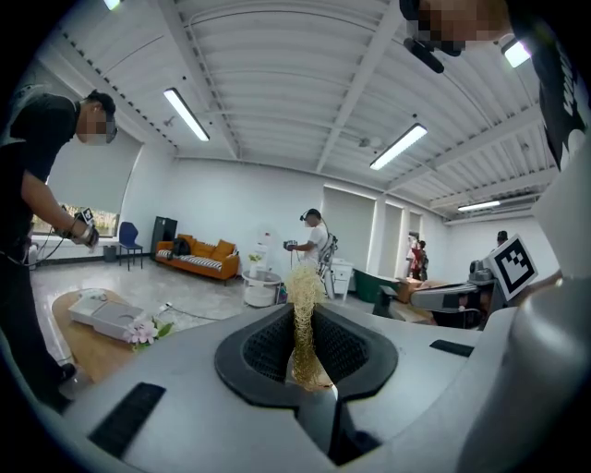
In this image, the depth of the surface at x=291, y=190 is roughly 10 ft.
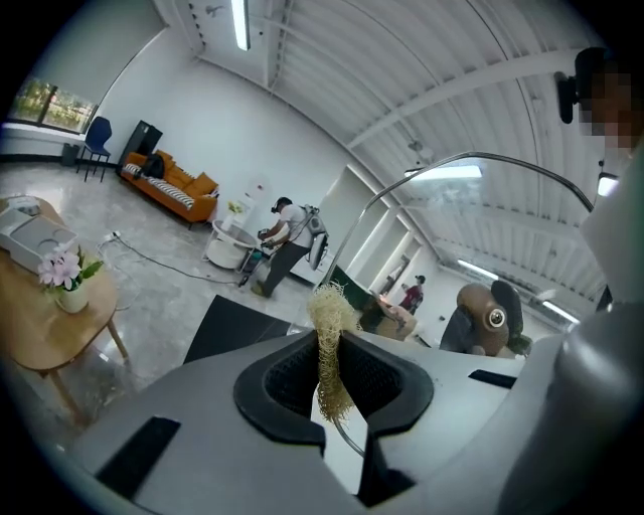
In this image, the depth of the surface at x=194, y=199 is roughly 6 ft.
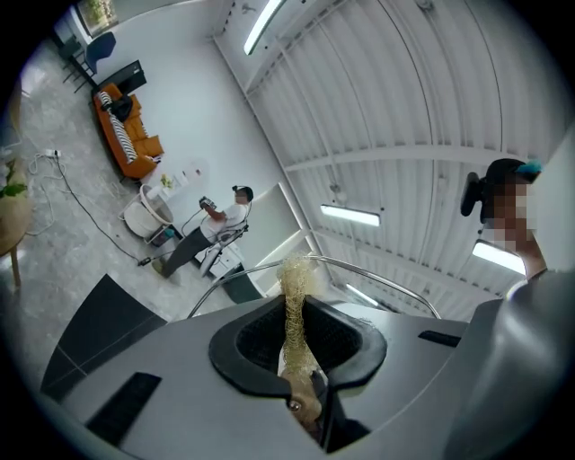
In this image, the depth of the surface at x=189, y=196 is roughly 7 ft.
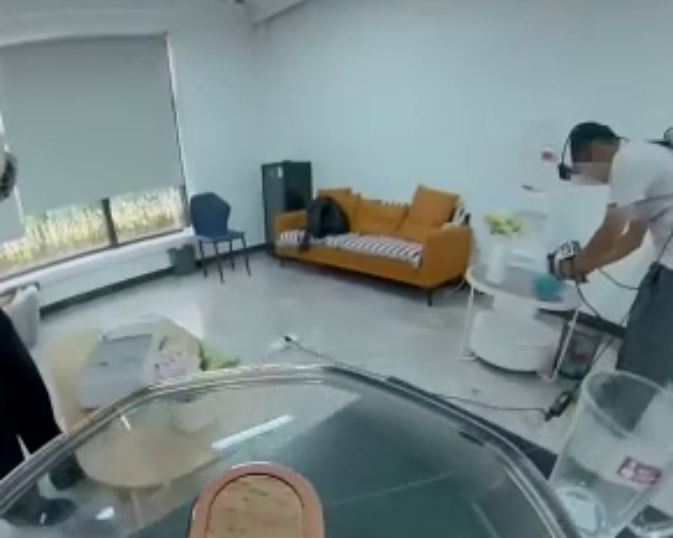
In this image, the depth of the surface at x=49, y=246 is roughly 9 ft.
